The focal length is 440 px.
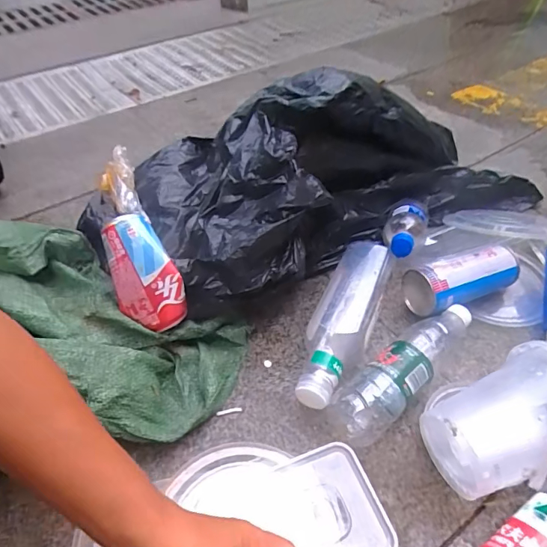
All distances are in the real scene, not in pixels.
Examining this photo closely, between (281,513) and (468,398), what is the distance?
215 millimetres

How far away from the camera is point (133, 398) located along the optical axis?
47.8cm

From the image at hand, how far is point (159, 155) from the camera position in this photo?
646 millimetres

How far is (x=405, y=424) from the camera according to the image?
50.4 centimetres

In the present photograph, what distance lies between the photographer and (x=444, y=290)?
1.840 feet

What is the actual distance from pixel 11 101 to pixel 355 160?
103.7 centimetres

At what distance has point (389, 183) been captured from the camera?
70.5cm

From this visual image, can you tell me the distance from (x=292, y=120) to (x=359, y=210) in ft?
0.669

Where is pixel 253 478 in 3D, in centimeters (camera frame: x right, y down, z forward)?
(-2.0, 20.4, 43.3)

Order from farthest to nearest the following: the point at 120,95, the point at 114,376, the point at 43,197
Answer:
the point at 120,95, the point at 43,197, the point at 114,376

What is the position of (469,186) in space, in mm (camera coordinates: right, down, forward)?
(329, -146, 731)

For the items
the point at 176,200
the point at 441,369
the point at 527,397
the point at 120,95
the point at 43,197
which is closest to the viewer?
the point at 527,397

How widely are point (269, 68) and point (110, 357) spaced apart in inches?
40.56

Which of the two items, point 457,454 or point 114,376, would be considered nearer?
point 457,454

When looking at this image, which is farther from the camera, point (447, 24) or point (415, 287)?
point (447, 24)

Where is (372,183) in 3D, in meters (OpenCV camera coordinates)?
(0.157, -0.143, 0.694)

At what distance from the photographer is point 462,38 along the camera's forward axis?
50.88 inches

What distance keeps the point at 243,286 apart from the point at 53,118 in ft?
3.079

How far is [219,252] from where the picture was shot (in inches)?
20.63

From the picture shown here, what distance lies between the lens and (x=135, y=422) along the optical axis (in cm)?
47.7

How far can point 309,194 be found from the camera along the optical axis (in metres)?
0.513

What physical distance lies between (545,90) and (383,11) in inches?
28.71
